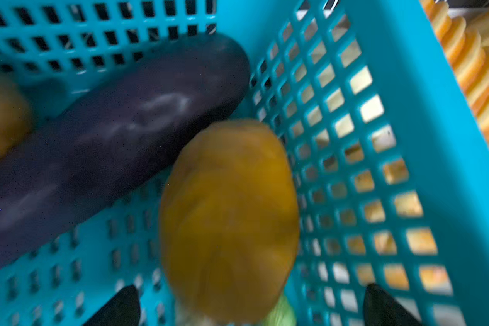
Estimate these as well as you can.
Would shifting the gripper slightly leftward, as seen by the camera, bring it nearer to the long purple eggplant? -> Yes.
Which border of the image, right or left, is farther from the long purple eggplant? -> Right.
